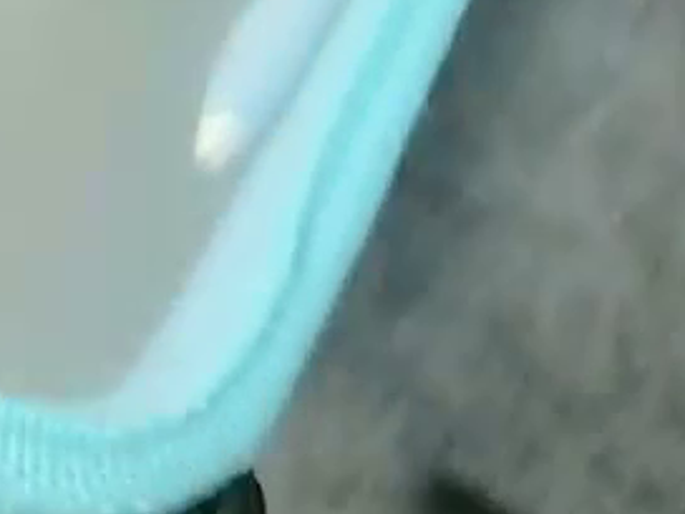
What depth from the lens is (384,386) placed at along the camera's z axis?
18.0 cm

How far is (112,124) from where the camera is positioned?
178mm

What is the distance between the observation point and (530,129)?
0.617ft

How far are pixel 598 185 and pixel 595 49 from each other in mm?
23

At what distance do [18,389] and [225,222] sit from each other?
0.04 meters

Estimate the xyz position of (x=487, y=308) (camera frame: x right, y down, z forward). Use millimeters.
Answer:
(24, 8, 183)

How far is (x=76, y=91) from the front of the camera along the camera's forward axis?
6.97 inches

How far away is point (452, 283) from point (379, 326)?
14 millimetres

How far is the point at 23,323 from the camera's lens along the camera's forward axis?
0.569ft

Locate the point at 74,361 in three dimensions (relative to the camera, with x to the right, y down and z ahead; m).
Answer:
(-0.041, 0.016, 0.174)

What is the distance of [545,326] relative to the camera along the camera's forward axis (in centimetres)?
18.5

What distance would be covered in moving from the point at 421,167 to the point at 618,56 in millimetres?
39

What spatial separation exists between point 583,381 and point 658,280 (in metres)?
0.02

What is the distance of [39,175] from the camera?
0.17 m

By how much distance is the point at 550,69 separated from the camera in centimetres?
19.0

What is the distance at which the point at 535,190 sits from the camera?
18.7 cm

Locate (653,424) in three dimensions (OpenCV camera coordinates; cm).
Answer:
(5.1, 2.8, 18.5)

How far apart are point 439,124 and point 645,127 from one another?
0.04 metres
